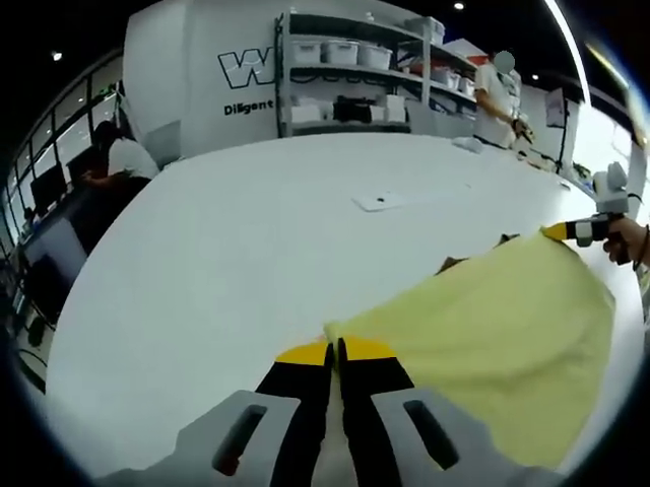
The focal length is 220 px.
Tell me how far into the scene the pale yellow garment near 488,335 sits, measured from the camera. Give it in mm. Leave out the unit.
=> 110
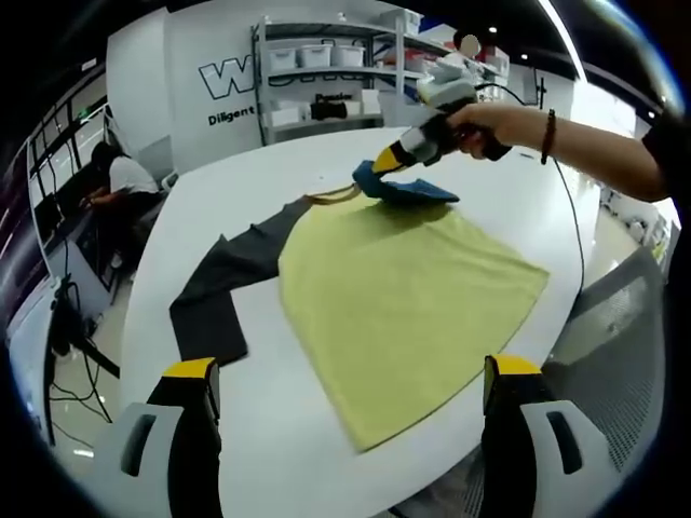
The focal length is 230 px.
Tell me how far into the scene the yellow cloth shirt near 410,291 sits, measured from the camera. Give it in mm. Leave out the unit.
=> 272
